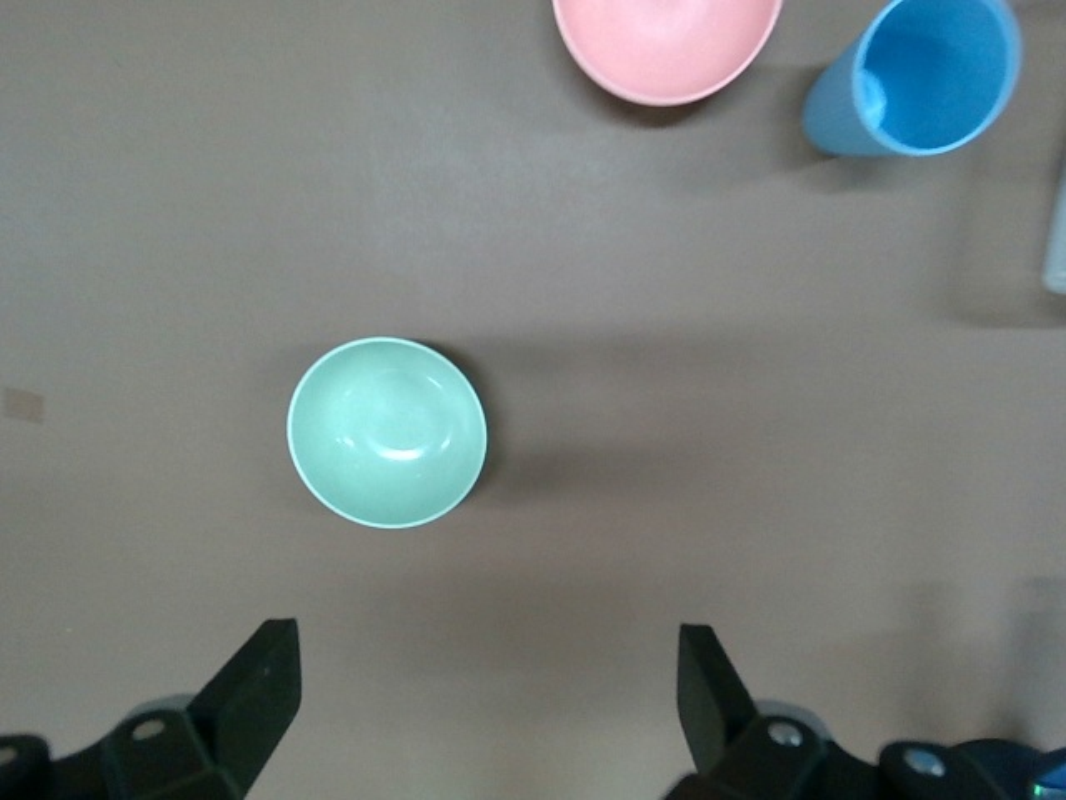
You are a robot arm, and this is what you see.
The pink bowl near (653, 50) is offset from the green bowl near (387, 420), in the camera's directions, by 7.4 inches to the right, 9.5 inches up and 2.8 inches back.
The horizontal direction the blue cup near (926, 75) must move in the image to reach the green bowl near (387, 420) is left.
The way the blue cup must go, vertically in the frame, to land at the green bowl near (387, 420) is down.
